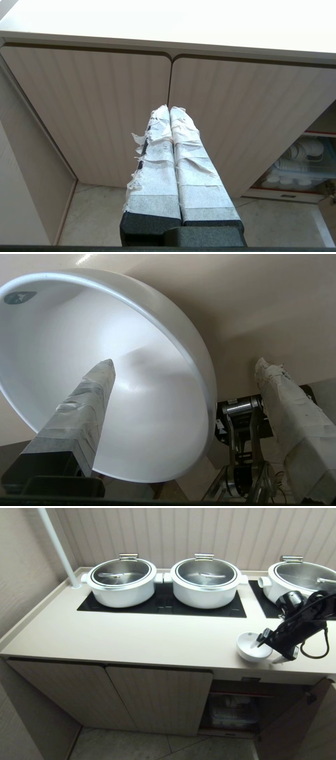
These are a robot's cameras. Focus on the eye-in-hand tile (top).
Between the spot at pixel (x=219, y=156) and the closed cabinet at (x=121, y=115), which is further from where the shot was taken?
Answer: the spot at pixel (x=219, y=156)
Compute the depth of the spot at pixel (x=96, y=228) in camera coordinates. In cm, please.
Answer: 113.6 cm
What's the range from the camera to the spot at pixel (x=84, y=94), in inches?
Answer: 25.1 in
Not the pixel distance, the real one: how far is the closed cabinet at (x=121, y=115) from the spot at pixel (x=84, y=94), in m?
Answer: 0.133 m
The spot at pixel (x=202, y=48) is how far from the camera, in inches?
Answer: 19.8 in
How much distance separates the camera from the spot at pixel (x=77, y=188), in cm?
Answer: 125.5 cm
